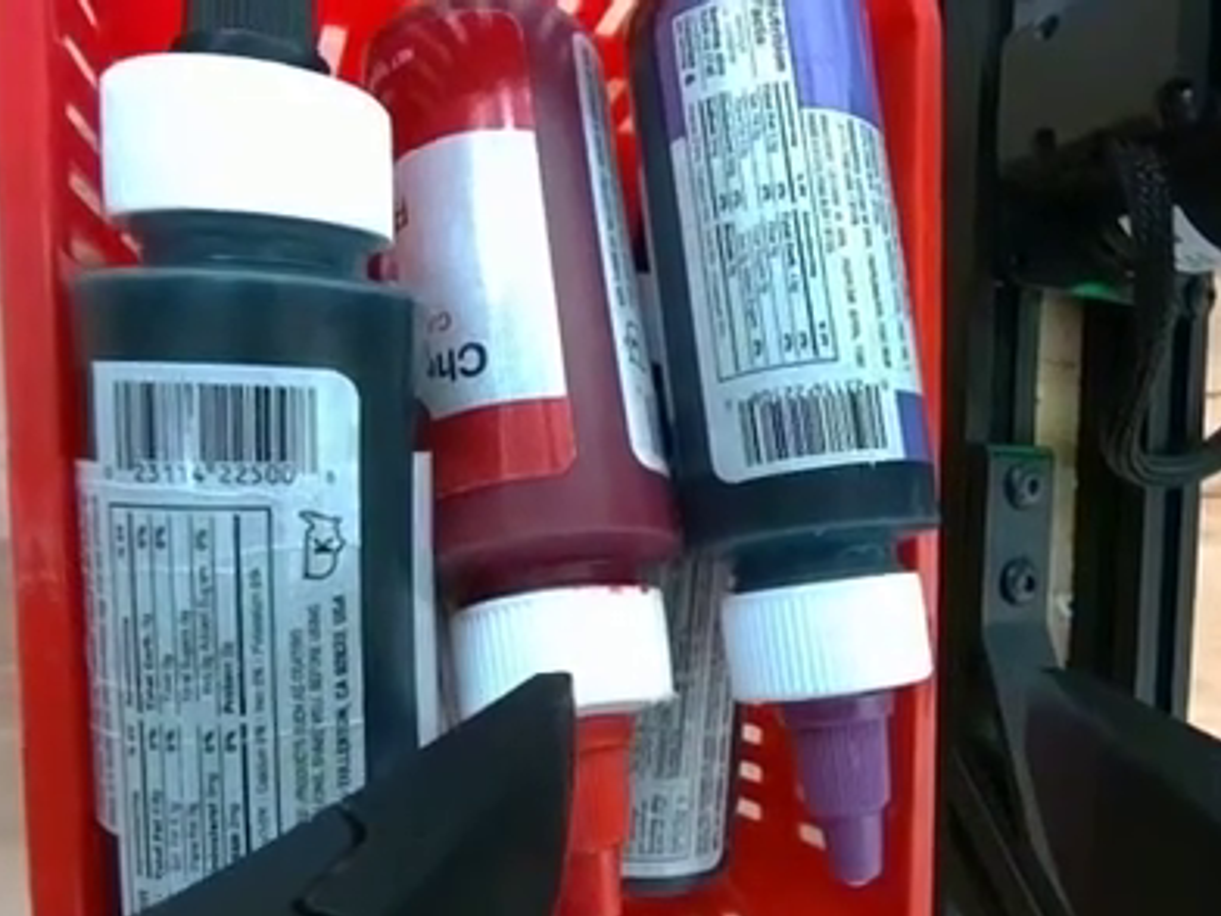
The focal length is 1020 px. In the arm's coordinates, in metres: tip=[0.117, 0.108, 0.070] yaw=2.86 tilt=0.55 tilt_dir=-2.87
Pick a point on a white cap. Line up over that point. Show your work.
White cap: pixel (830, 640)
Spot straight below the gripper: (730, 685)
Offset right in the picture ≈ 0.011 m
Offset up in the picture ≈ 0.005 m
Picture right, in the arm's axes = (cos(yaw), sin(yaw)) = (cos(2.86), sin(2.86)) = (-0.961, 0.278)
Picture up, in the arm's axes = (-sin(yaw), cos(yaw)) = (-0.278, -0.961)
Move = offset right × picture right + offset up × picture up = 0.011 × (-0.961, 0.278) + 0.005 × (-0.278, -0.961) = (-0.012, -0.002) m
New position = tip + move = (0.117, 0.108) + (-0.012, -0.002) = (0.105, 0.106) m
Distance to move = √((-0.012)² + (-0.002)²) = 0.012 m
Lined up to begin with (within 0.02 m)? 0.012 < 0.02, so yes
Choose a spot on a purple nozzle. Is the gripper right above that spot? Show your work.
Purple nozzle: pixel (836, 727)
Spot straight below the gripper: (730, 685)
Offset right in the picture ≈ 0.012 m
Offset up in the picture ≈ -0.007 m
Picture right, in the arm's axes = (cos(yaw), sin(yaw)) = (cos(2.86), sin(2.86)) = (-0.961, 0.278)
Picture up, in the arm's axes = (-sin(yaw), cos(yaw)) = (-0.278, -0.961)
Move = offset right × picture right + offset up × picture up = 0.012 × (-0.961, 0.278) + (-0.007) × (-0.278, -0.961) = (-0.010, 0.010) m
New position = tip + move = (0.117, 0.108) + (-0.010, 0.010) = (0.107, 0.118) m
Distance to move = √((-0.010)² + 0.010²) = 0.014 m
Lined up (within 0.02 m)? 0.014 < 0.02, so yes
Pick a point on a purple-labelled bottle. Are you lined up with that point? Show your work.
Purple-labelled bottle: pixel (774, 222)
Spot straight below the gripper: (730, 685)
Offset right in the picture ≈ 0.005 m
Offset up in the picture ≈ 0.058 m
Picture right, in the arm's axes = (cos(yaw), sin(yaw)) = (cos(2.86), sin(2.86)) = (-0.961, 0.278)
Picture up, in the arm's axes = (-sin(yaw), cos(yaw)) = (-0.278, -0.961)
Move = offset right × picture right + offset up × picture up = 0.005 × (-0.961, 0.278) + 0.058 × (-0.278, -0.961) = (-0.021, -0.054) m
New position = tip + move = (0.117, 0.108) + (-0.021, -0.054) = (0.096, 0.054) m
Distance to move = √((-0.021)² + (-0.054)²) = 0.058 m
Lined up (within 0.02 m)? 0.058 ≥ 0.02, so no
